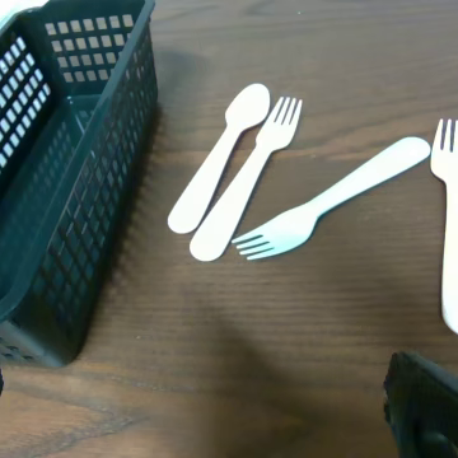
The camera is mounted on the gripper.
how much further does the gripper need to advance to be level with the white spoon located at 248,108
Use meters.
Ignoring sideways offset, the white spoon located at 248,108 is ahead of the fingertips along the approach axis by 0.285 m.

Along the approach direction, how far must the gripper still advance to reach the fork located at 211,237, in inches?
The remaining forward travel before the fingers are even with the fork located at 211,237 is 6.8 in.

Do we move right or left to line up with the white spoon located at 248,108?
The lateral correction needed for the white spoon located at 248,108 is to the right.

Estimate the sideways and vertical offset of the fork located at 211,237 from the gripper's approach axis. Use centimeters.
To center the fork located at 211,237 on the tool axis, the gripper moves 1.3 cm to the right and 4.7 cm down.

